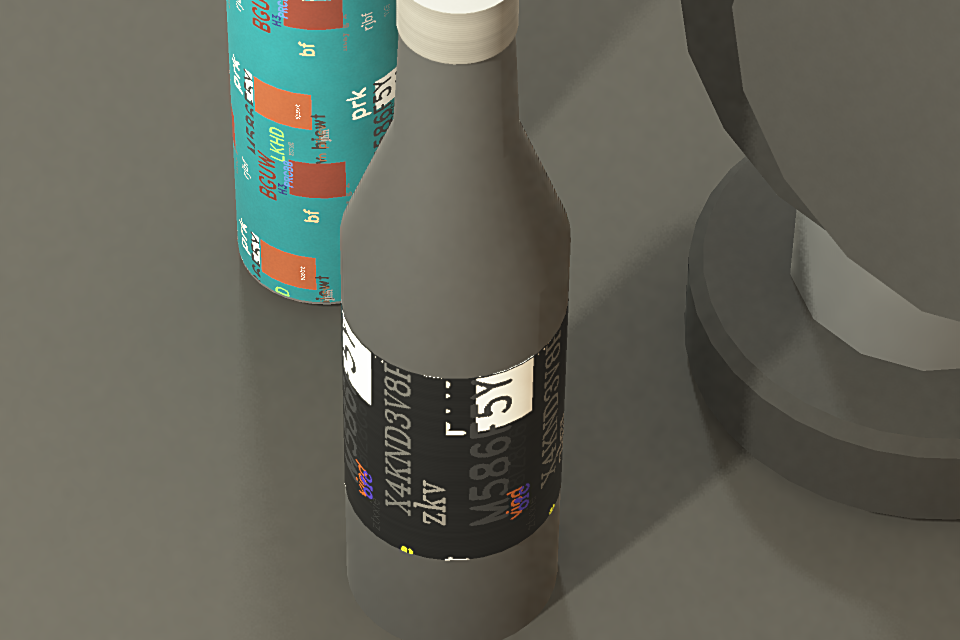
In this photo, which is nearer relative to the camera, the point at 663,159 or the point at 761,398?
the point at 761,398

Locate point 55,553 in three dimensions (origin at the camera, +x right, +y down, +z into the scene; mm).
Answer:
(-121, 67, 1165)

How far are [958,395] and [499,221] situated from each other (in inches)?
7.53

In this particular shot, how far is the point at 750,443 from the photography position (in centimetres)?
118.4

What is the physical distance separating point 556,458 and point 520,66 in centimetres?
22.2

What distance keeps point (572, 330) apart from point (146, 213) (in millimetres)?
138

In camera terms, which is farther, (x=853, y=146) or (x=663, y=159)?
(x=663, y=159)

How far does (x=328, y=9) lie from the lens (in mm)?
1134

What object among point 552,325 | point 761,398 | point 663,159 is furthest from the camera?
point 663,159

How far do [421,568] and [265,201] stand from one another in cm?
13.9

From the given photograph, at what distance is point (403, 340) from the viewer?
1051 millimetres

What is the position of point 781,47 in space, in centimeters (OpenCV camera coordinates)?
(7.0, -6.3, 95.0)

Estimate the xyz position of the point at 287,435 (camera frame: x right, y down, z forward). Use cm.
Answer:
(-5.6, 3.4, 119.5)

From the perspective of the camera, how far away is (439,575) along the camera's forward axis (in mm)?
1119

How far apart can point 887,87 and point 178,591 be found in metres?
0.318

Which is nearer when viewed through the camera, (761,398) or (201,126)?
(761,398)

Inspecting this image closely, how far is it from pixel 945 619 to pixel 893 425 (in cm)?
5.7

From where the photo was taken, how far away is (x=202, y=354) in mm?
1216

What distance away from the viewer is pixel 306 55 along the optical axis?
1147 millimetres

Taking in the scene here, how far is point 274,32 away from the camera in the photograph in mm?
1144

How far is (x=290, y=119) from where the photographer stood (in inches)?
45.98

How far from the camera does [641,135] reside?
50.36 inches

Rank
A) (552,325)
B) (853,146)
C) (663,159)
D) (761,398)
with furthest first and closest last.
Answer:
(663,159)
(761,398)
(552,325)
(853,146)
